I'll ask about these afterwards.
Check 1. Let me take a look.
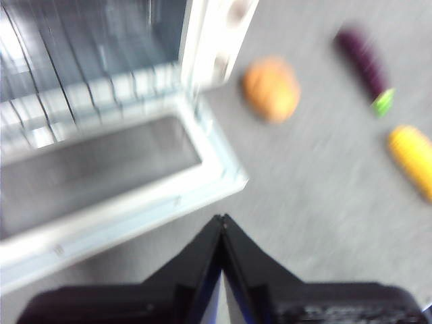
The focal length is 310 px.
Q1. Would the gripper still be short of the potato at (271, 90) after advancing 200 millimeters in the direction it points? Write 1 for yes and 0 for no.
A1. 1

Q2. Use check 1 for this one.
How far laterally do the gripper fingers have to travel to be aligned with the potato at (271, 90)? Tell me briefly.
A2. 68 millimeters to the right, more or less.

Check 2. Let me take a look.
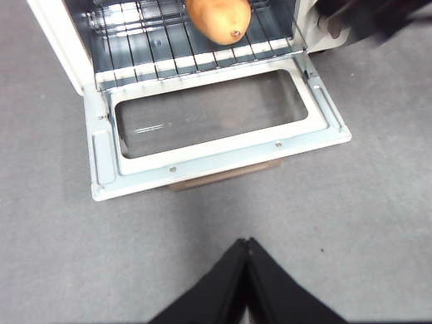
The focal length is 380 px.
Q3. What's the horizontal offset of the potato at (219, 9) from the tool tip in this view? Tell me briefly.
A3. Close to 30 millimeters to the left.

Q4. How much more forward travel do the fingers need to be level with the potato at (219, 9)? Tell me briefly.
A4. Approximately 340 millimeters.

